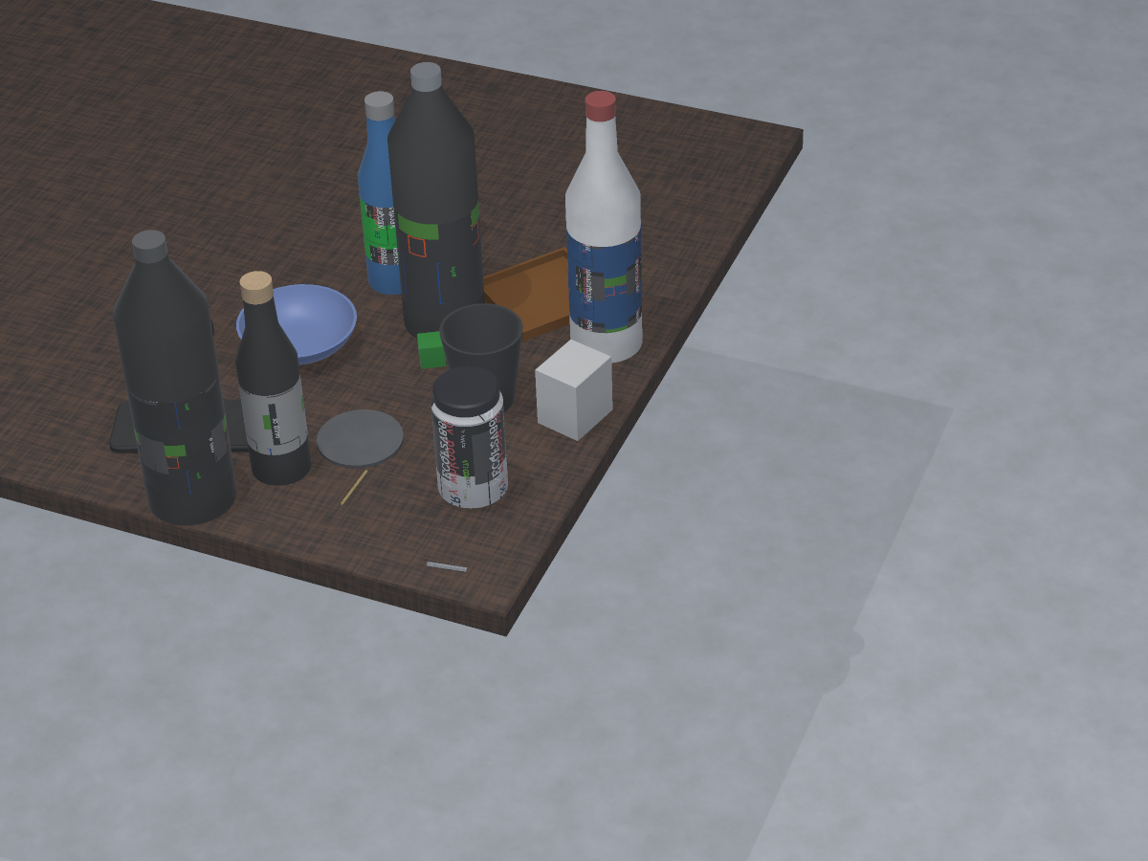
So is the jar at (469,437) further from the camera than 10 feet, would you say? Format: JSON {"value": false}
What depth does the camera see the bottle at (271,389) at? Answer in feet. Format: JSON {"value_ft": 7.8}
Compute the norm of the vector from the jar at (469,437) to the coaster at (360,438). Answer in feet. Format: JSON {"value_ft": 0.6}
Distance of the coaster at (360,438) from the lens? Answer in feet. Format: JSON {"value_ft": 8.2}
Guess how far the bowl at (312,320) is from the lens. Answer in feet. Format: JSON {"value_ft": 8.7}
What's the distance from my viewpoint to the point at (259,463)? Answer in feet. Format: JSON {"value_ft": 8.0}
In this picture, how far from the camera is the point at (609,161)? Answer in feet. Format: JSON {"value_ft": 8.0}
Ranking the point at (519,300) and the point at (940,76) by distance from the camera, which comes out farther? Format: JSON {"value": "point at (940,76)"}
